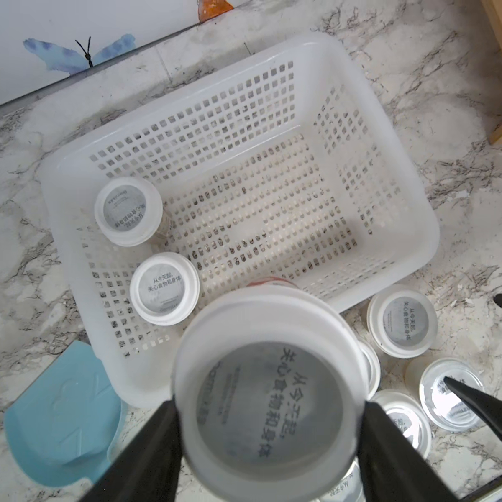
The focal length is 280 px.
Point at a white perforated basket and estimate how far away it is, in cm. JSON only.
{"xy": [270, 152], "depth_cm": 40.0}
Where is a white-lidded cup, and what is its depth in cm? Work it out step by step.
Position in the image: (251, 405)
Edges: (172, 393), (366, 393)
Apparent span = 366 - 172 = 194 px
Actual span ≈ 5.8 cm
Depth = focal length · actual span / apparent span = 280 · 5.8 / 194 = 8.4 cm
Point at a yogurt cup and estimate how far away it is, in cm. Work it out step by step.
Position in the image: (134, 220)
Edges: (94, 213), (164, 209)
Apparent span = √((164 - 94)² + (213 - 209)²) = 70 px
Actual span ≈ 7.2 cm
Depth = focal length · actual span / apparent span = 280 · 7.2 / 70 = 28.8 cm
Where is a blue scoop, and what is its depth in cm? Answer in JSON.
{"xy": [64, 421], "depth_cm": 35.0}
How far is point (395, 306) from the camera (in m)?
0.30
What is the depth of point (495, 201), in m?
0.39
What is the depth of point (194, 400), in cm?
8.4
